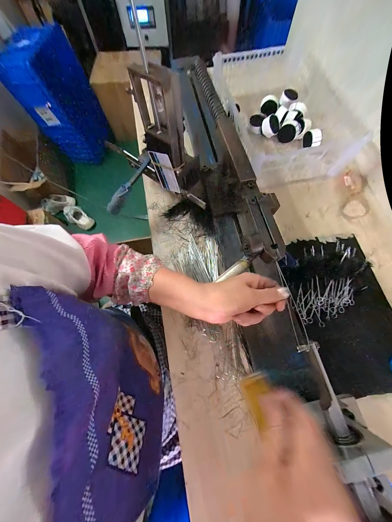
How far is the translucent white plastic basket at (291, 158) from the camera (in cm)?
50.8
